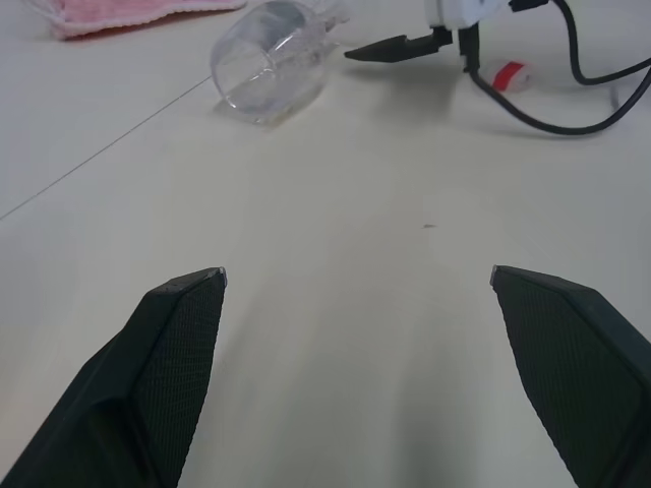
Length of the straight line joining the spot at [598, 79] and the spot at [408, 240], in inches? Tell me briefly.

The real-world distance between the spot at [598, 79] and the spot at [408, 240] is approximately 9.3 inches.

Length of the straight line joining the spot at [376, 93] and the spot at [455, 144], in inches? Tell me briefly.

The real-world distance between the spot at [376, 93] and the spot at [455, 144] is approximately 3.5 inches.

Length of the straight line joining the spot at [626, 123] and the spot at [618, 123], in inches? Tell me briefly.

The real-world distance between the spot at [626, 123] and the spot at [618, 123] is approximately 0.2 inches.

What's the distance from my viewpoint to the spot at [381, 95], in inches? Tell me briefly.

From the viewpoint of this photo, the spot at [381, 95] is 12.3 inches away.

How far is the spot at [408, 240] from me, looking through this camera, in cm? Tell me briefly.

The estimated depth of the spot at [408, 240] from the camera is 20.2 centimeters.

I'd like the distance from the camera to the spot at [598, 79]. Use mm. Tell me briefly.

The range from the camera to the spot at [598, 79] is 306 millimeters.

